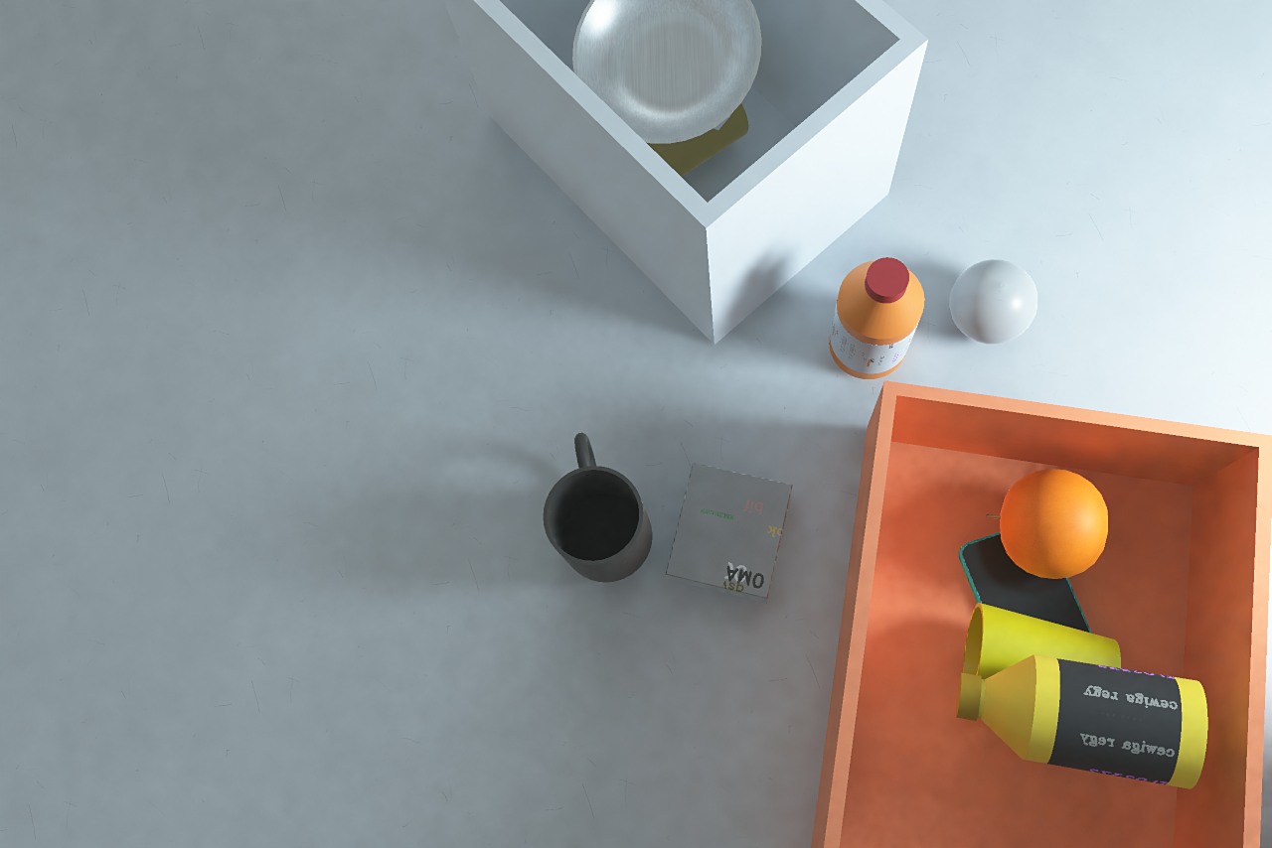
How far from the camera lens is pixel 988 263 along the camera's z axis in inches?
34.91

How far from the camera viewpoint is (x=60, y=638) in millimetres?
929

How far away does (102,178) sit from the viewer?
104.7 centimetres

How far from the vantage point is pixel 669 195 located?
75.2cm

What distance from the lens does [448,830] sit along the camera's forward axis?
0.861m

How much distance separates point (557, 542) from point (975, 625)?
318 mm

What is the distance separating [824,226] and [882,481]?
0.781 ft

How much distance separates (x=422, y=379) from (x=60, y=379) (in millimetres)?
323

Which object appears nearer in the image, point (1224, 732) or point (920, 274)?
point (1224, 732)

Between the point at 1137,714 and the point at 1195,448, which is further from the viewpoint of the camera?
the point at 1195,448

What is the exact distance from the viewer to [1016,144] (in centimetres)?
97.4

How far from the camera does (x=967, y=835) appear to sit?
2.705 ft

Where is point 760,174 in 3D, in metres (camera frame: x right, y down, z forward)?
(0.081, -0.163, 0.746)

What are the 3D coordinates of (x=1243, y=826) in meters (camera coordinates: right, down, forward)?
(0.375, 0.249, 0.704)

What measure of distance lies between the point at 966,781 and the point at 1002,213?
460mm

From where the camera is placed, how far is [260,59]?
1.068m

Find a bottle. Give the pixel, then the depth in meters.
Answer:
(1094, 718), 0.722 meters

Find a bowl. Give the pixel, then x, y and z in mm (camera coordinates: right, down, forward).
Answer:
[669, 62], at (25, -272, 856)

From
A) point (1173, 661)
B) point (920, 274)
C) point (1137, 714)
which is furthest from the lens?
point (920, 274)
